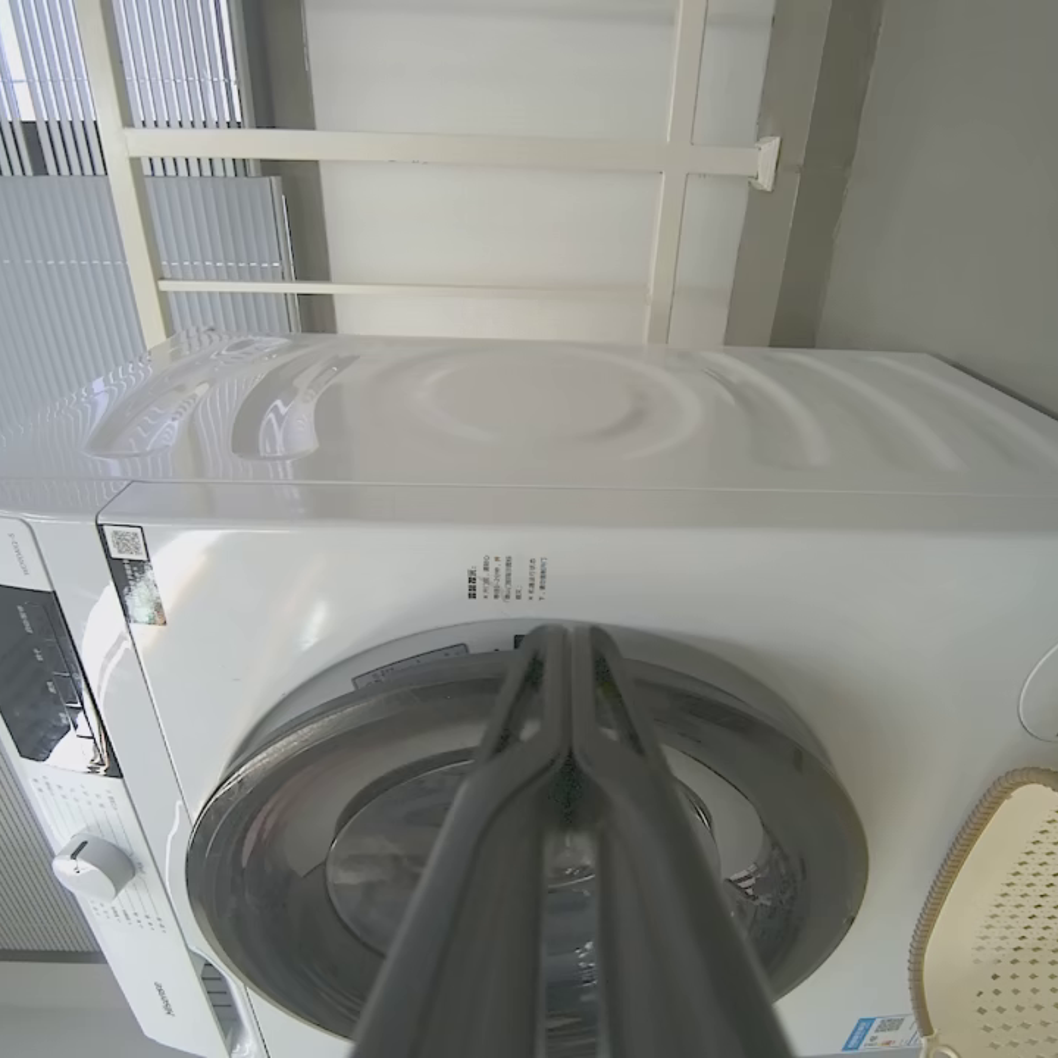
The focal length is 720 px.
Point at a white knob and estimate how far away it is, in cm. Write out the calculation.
Pixel: (94, 867)
Edge pixels: (66, 842), (119, 891)
Size in pixels = √((119 − 66)² + (891 − 842)²) = 72 px
Actual size ≈ 5.2 cm
Distance = focal length × actual size / size in pixels = 720 × 5.2 / 72 = 52.0 cm
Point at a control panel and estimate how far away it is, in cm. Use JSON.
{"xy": [27, 667], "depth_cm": 43.6}
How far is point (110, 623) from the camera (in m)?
0.409
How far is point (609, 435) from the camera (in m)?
0.479
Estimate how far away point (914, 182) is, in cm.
75.2
